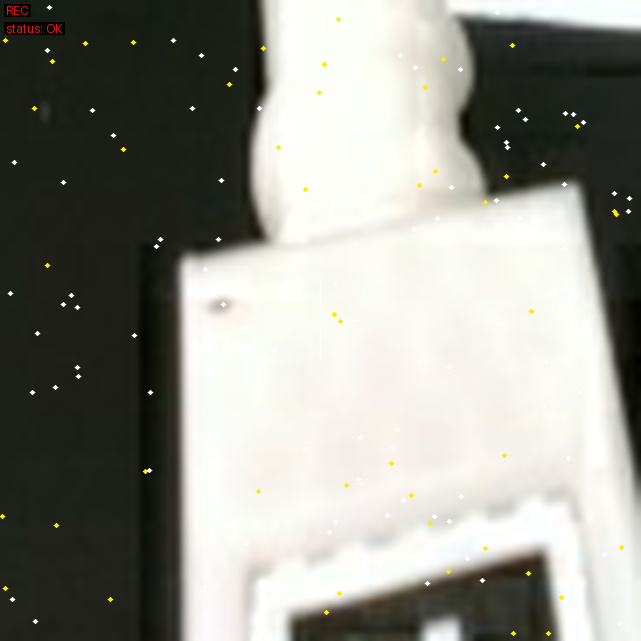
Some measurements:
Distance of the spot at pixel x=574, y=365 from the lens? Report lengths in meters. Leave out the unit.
0.092
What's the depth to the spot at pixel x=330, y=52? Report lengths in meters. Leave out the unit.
0.115
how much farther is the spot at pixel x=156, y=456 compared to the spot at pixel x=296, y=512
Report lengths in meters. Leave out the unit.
0.044
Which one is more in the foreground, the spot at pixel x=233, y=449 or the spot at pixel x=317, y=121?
spot at pixel x=233, y=449
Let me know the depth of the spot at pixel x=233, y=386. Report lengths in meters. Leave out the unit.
0.095
